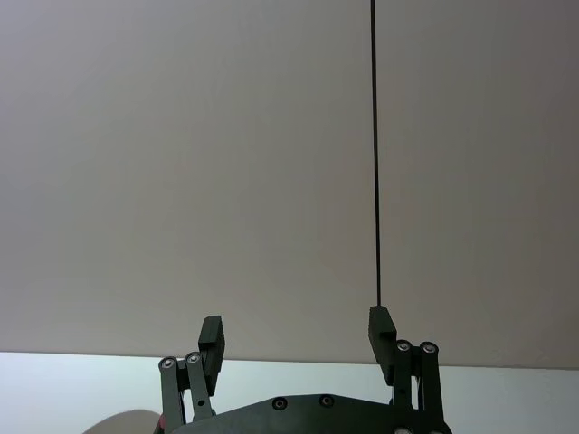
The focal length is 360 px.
Is point (305, 167) located more distant from the camera compared to point (147, 320)?
[A] Yes
[B] No
[B]
What's the distance to point (361, 79) from the camera position?
[A] 0.37 m
[B] 0.15 m
[C] 0.24 m
[A]
How far away from the viewer does point (490, 409) sit?
[A] 0.41 m
[B] 0.26 m
[A]
Tell me the distance between the camera and point (114, 67).
[A] 0.10 m
[B] 0.40 m
[C] 0.20 m
[B]
What's the camera depth reading for point (505, 359)?
[A] 0.45 m
[B] 0.26 m
[A]
Tell me how far into the scene point (250, 178) sits, measured from the camera.
[A] 0.42 m
[B] 0.10 m
[C] 0.21 m
[D] 0.87 m
[A]
How much is the distance from point (147, 320) to point (490, 409)?
[A] 0.89 m
[B] 0.46 m
[B]
